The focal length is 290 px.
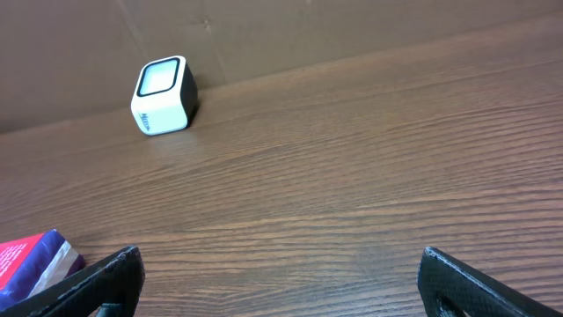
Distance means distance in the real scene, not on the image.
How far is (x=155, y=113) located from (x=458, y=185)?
0.430 metres

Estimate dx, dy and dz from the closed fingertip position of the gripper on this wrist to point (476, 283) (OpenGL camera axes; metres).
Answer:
(0.047, 0.005, 0.027)

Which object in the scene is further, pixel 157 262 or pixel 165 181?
pixel 165 181

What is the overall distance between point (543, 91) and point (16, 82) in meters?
0.951

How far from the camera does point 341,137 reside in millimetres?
361

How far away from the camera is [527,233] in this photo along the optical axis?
0.700 feet

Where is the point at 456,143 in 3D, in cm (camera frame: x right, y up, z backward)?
(19.0, 1.4, -30.4)

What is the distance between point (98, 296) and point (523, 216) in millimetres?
285

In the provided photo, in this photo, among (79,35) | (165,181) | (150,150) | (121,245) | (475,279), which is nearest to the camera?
(475,279)

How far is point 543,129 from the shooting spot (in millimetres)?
290

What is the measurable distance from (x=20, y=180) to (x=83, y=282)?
22.59 inches

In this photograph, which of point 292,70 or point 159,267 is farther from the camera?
point 292,70

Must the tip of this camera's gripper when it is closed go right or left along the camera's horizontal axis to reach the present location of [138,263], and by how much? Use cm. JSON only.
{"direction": "left", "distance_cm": 4.6}

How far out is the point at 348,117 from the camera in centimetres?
39.1

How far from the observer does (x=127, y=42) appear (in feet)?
1.849

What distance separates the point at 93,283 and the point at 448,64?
51.3 centimetres

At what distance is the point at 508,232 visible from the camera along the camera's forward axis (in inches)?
8.55

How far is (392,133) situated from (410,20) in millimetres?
295

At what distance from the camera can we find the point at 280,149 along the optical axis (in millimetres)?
372

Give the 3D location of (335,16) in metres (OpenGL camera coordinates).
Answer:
(0.103, 0.256, -0.516)

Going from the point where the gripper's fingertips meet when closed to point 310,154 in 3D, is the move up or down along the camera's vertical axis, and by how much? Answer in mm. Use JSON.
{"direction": "up", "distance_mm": 38}

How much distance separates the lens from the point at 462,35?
1.673ft

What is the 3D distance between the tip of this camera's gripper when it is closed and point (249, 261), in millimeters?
170

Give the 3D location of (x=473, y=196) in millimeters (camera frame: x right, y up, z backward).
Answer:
(172, -35, -249)

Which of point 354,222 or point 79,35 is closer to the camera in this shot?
point 354,222

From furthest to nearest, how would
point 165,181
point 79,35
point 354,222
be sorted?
point 79,35 → point 165,181 → point 354,222

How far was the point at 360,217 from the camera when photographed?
0.854ft
